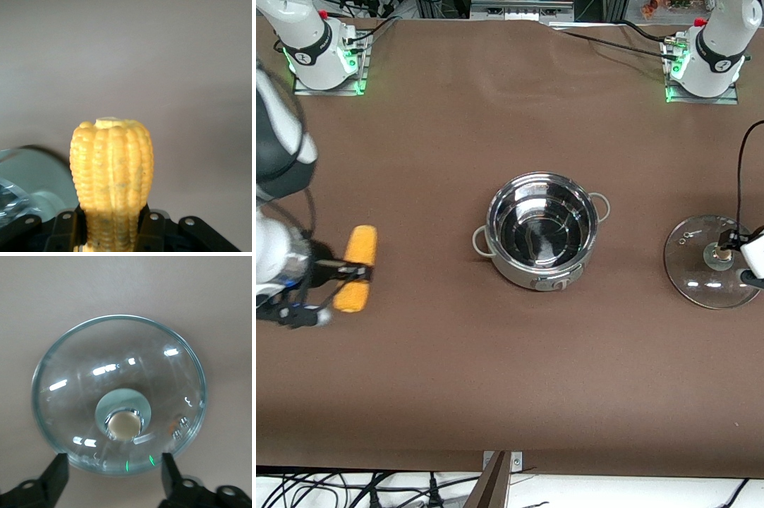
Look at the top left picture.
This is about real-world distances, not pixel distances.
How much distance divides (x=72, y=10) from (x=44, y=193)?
0.341 meters

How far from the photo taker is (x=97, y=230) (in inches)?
4.61

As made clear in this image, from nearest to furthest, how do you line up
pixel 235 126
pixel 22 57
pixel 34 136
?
pixel 235 126
pixel 22 57
pixel 34 136

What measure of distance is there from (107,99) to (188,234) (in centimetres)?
32.7

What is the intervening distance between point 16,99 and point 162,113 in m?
0.322

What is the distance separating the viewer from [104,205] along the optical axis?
112mm

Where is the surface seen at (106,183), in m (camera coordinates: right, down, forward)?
(-0.011, 0.031, 0.109)

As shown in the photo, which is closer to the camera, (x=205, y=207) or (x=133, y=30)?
(x=133, y=30)

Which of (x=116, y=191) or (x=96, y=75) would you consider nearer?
(x=116, y=191)

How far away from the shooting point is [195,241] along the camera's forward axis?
9.7 centimetres

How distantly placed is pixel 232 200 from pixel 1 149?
53.8 centimetres

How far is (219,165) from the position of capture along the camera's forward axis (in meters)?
0.381

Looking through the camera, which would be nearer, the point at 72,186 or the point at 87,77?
the point at 87,77

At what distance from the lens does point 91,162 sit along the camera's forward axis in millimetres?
108

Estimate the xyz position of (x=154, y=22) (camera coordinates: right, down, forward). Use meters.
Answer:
(0.048, -0.177, 0.345)

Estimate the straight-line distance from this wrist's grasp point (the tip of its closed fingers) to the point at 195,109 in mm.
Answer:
258

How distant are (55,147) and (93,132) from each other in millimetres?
381

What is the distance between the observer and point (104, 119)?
0.391 feet

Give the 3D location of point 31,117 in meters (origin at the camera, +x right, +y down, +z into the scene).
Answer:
(-0.211, -0.018, 0.458)

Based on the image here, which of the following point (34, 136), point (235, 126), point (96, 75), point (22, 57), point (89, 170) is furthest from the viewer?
point (34, 136)

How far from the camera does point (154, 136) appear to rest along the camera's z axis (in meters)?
0.398

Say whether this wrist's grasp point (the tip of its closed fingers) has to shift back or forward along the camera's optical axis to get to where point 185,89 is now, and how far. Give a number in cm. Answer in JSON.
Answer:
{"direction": "forward", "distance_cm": 19.7}

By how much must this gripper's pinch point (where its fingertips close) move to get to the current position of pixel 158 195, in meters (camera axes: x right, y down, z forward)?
(0.076, 0.088, 0.266)

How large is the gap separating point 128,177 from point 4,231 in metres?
0.069

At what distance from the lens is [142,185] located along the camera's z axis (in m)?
0.116

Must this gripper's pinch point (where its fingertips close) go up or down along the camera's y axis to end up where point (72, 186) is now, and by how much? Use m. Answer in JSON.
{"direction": "down", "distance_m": 0.072}

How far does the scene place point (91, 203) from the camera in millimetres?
115
